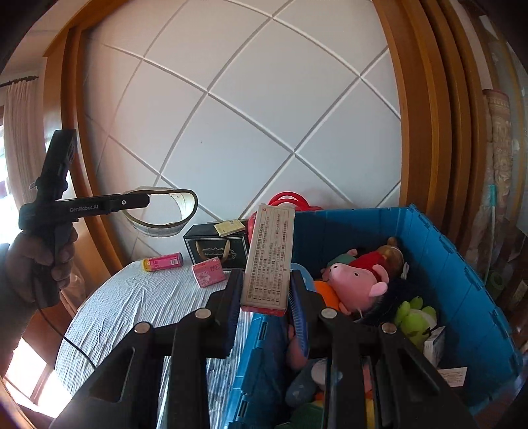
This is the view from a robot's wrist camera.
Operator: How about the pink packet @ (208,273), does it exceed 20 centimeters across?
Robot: no
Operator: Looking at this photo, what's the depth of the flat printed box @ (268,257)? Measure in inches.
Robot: about 4.8 inches
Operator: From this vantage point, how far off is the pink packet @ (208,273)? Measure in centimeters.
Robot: about 77.2 centimeters
